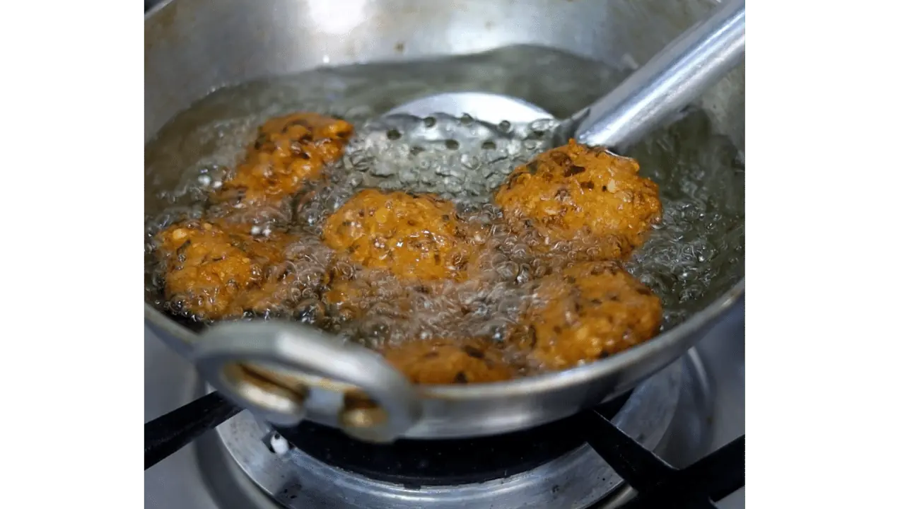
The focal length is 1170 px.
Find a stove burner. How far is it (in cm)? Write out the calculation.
Location: (456, 459)
Edges: (206, 470), (702, 427)
Size in pixels = √((702 − 206)² + (470 − 427)²) = 498 px
True size ≈ 19.1 cm
Distance = focal length × true size / size in pixels = 1170 × 19.1 / 498 = 44.9 cm
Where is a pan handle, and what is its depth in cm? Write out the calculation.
Location: (307, 377)
Edges: (198, 345), (419, 412)
Size in pixels = √((419 − 198)² + (412 − 345)²) = 231 px
True size ≈ 6.9 cm
Distance = focal length × true size / size in pixels = 1170 × 6.9 / 231 = 34.9 cm
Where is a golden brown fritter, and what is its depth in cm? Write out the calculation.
Location: (582, 199)
Edges: (500, 186), (660, 213)
Size in pixels = √((660 − 500)² + (213 − 186)²) = 162 px
True size ≈ 6.8 cm
Distance = focal length × true size / size in pixels = 1170 × 6.8 / 162 = 49.1 cm
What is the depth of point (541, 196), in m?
0.50
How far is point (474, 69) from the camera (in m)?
0.63
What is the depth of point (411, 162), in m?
0.58
